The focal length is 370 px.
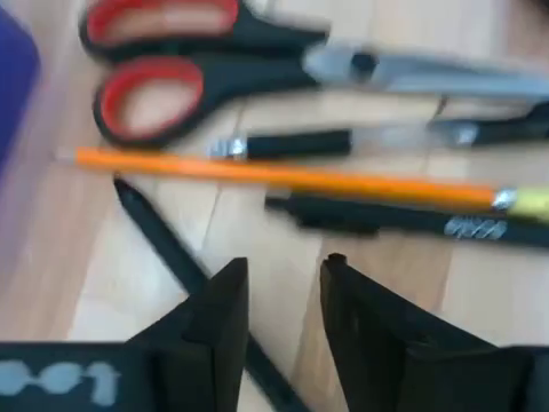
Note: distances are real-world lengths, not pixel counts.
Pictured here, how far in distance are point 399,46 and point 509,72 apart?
4.3 centimetres

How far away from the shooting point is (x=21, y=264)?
0.143 meters

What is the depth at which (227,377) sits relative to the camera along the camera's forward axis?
0.062m

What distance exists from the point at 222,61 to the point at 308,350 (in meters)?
0.114

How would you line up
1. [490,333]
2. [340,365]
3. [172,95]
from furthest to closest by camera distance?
[172,95]
[490,333]
[340,365]

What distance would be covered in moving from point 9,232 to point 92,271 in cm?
4.0

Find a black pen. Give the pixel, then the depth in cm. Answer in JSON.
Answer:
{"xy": [185, 269], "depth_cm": 13.5}

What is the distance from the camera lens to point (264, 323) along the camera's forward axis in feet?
0.444

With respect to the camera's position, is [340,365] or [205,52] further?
[205,52]

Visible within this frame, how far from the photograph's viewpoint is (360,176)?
13.8 centimetres

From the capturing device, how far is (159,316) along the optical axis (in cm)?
13.7

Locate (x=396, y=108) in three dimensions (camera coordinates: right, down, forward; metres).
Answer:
(0.047, -0.038, 0.148)

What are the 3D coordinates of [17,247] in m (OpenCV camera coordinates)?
(-0.105, 0.017, 0.144)

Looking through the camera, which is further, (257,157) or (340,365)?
(257,157)

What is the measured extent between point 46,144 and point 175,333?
0.424ft

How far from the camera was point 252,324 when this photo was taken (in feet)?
0.445

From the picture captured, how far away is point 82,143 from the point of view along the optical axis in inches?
5.93

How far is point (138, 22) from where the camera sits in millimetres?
159
